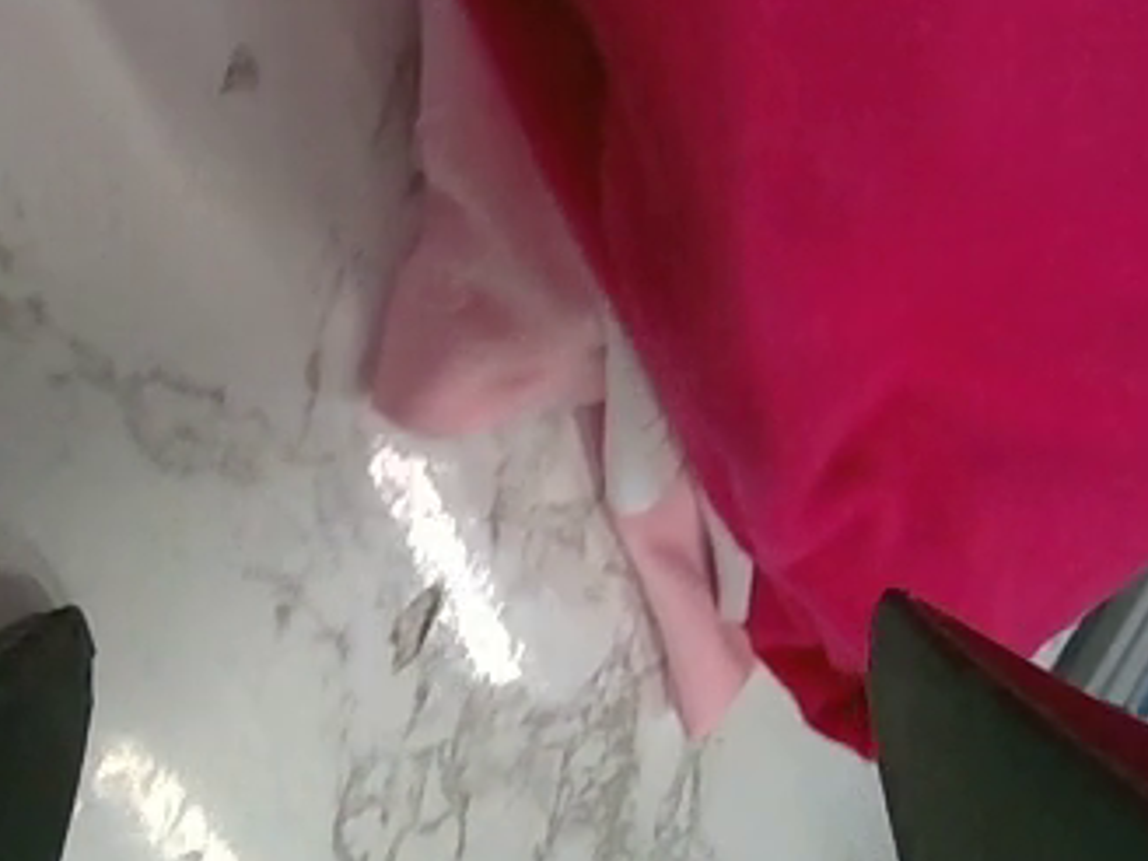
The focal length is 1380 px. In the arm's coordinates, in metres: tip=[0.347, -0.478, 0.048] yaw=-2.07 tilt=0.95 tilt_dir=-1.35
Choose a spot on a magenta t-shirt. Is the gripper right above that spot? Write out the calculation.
Magenta t-shirt: pixel (995, 78)
Spot straight below the gripper: (269, 558)
Gap right in the image ≈ 0.060 m
Gap up in the image ≈ 0.058 m
Image right, in the arm's axes = (cos(yaw), sin(yaw)) = (cos(-2.07), sin(-2.07)) = (-0.479, -0.878)
Image up, in the arm's axes = (-sin(yaw), cos(yaw)) = (0.878, -0.479)
Move = gap right × image right + gap up × image up = 0.060 × (-0.479, -0.878) + 0.058 × (0.878, -0.479) = (0.022, -0.080) m
New position = tip + move = (0.347, -0.478) + (0.022, -0.080) = (0.369, -0.558) m
Length of the move = √(0.022² + (-0.080)²) = 0.083 m
Lined up (within 0.02 m)? 0.083 ≥ 0.02, so no
